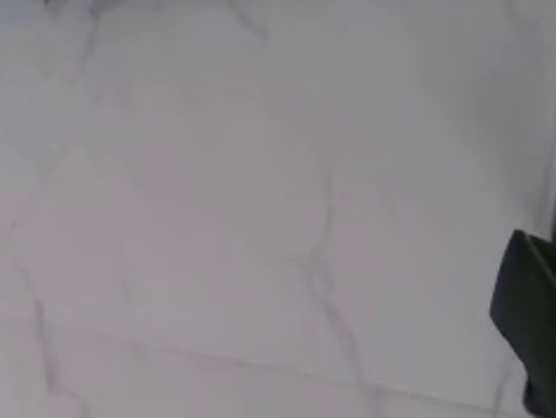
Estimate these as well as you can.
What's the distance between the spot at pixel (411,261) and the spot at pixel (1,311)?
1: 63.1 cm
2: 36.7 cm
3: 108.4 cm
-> 1
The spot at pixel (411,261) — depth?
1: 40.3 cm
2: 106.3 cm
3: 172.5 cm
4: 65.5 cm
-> 2
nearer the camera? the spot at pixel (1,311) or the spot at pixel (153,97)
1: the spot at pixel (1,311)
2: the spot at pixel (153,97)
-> 1
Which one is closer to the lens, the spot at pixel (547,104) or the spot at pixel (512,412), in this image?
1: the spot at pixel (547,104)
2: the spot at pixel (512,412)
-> 2
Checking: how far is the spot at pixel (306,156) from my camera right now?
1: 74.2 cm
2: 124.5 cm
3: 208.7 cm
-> 2
